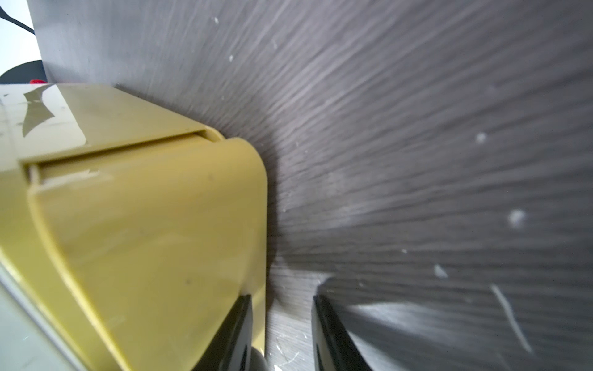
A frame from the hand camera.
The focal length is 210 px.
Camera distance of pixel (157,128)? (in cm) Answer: The z-distance from the camera to pixel (157,128) is 9.0 cm.
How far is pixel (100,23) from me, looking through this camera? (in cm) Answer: Pixel (100,23) is at a depth of 15.6 cm.
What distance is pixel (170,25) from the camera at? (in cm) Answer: Along the camera's viewing axis, pixel (170,25) is 9.9 cm out.
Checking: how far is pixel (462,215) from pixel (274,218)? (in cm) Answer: distance from pixel (462,215) to pixel (274,218) is roughly 6.7 cm
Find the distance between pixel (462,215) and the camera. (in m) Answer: Pixel (462,215) lies at roughly 0.048 m from the camera.
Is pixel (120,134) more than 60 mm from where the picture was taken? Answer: yes
